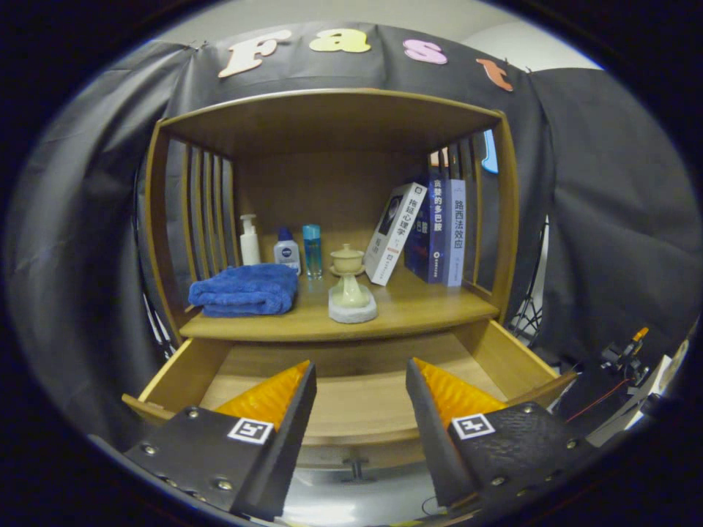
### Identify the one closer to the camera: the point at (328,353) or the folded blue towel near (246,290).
Going with the folded blue towel near (246,290).

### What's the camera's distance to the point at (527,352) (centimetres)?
That's 24.1 cm.

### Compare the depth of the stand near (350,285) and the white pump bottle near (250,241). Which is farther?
The white pump bottle is the farther one.

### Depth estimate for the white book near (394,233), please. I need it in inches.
Around 18.7 in.

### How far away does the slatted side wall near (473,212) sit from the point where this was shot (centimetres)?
About 42.3 cm.

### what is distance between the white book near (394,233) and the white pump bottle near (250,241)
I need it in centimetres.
Just about 34.0 cm.

